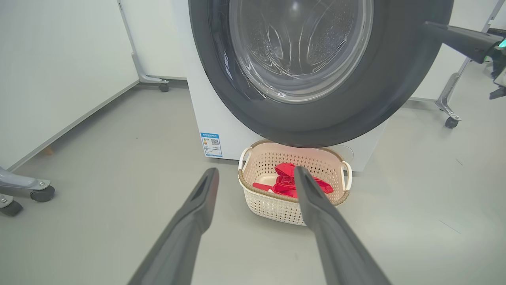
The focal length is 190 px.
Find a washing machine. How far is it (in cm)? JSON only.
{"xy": [304, 68], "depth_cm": 52.8}
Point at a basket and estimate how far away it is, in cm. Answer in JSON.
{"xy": [274, 206], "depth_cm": 48.9}
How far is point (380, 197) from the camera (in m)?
0.70
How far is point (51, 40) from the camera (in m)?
0.69
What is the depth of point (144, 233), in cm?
48.7
